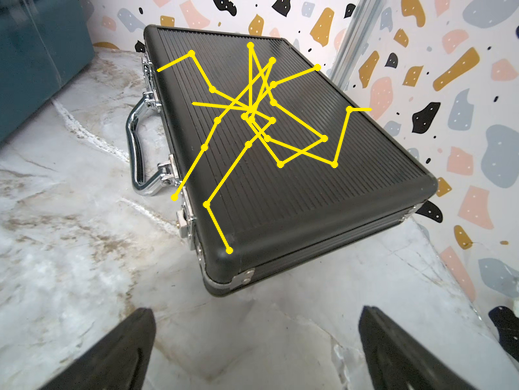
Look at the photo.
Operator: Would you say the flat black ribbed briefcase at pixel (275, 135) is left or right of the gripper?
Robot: right
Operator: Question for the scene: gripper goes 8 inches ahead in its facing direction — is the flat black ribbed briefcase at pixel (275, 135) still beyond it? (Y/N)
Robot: N
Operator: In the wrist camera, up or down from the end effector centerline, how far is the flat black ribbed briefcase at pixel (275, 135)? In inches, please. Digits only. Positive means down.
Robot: -1.9
